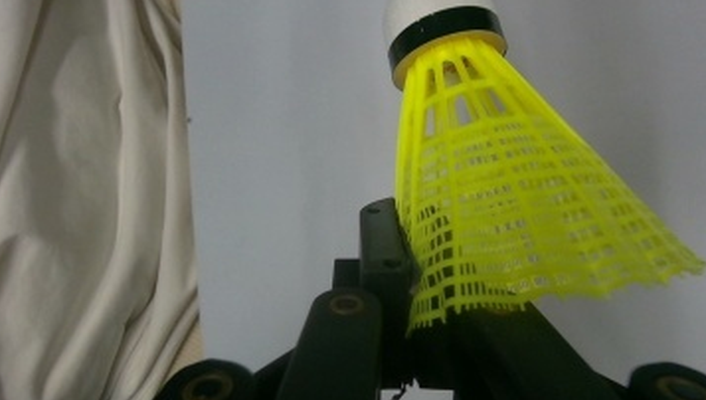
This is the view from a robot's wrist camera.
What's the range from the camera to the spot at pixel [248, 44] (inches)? 8.4 in.
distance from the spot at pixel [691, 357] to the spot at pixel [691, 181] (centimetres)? I get 7.4 cm.
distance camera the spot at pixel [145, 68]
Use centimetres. Estimated at 25.7 cm.
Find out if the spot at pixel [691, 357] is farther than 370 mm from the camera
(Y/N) N
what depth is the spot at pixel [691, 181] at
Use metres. It's 0.179 m away.
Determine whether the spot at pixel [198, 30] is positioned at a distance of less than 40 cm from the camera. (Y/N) Y
